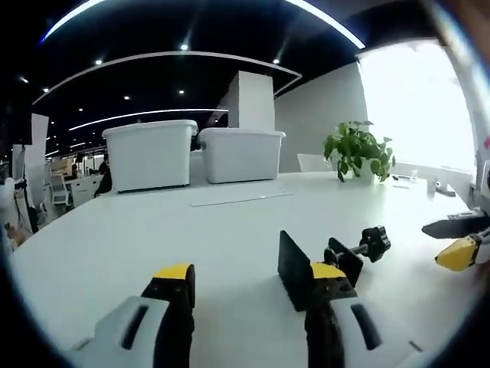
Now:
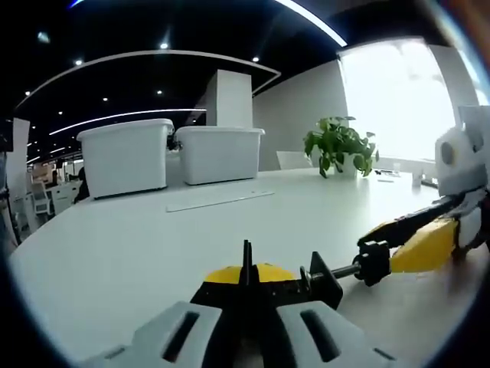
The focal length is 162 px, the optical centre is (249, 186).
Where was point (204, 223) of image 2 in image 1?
[226, 217]
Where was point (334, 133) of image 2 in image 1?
[352, 138]
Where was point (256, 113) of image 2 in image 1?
[277, 115]
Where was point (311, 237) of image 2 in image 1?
[322, 233]
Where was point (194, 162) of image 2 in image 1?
[218, 162]
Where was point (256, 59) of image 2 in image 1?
[276, 61]
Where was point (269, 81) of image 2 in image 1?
[290, 83]
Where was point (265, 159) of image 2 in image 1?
[285, 161]
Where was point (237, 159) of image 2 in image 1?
[259, 160]
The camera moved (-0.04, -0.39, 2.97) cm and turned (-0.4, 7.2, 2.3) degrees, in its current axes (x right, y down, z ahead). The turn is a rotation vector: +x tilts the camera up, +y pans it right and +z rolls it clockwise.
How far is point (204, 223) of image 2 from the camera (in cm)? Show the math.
Same point in image 1: (226, 217)
Lens distortion: small
With the camera's turn undone = (226, 217) rotated by (0.4, -7.2, -2.3) degrees = (206, 218)
Disparity in y = 218 - 223 = -5 px, too small to triangulate
Depth ≈ 26.4 cm
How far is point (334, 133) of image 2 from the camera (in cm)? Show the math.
Same point in image 1: (352, 138)
Lens distortion: too large to triangulate
Depth ≈ 66.0 cm
